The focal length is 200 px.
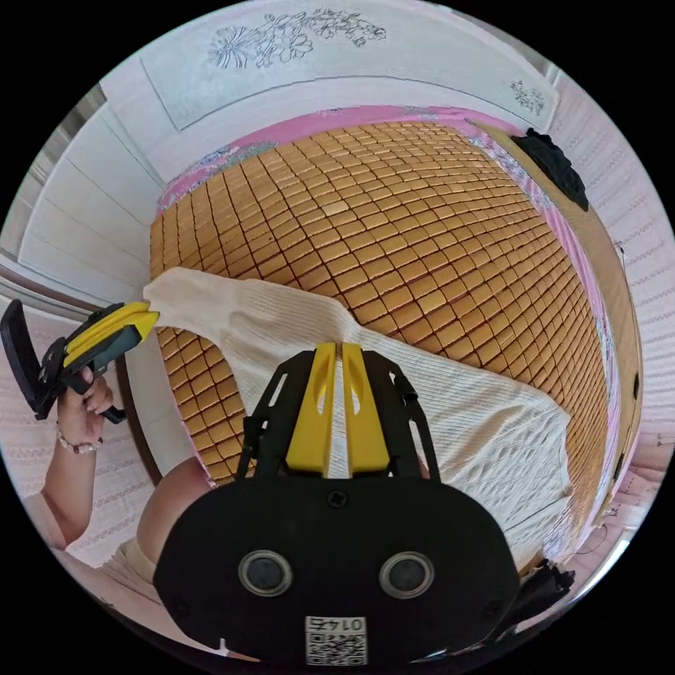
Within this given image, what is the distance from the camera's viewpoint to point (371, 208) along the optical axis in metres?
0.279

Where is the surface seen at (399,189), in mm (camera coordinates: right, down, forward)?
(107, -279, 284)

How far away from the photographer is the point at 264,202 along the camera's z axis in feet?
0.924

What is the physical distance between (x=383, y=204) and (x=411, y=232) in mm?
71

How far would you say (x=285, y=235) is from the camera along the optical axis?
0.274 metres

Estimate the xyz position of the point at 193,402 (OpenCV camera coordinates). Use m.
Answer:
(-0.225, 0.088, 0.249)

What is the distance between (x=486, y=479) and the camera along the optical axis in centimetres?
22.3

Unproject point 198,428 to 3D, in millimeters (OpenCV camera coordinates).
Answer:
(-216, 128, 244)

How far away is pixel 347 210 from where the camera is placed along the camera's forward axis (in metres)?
0.281

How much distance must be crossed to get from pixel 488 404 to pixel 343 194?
15.98 inches

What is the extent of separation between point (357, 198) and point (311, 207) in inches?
3.09

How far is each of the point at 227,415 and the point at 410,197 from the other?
461 millimetres

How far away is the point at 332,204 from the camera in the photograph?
28.0 centimetres

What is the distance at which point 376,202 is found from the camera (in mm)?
281

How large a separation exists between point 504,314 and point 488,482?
27.8 centimetres

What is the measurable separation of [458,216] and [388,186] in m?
0.138

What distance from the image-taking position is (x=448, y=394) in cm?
24.0

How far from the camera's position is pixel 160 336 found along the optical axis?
0.262 m
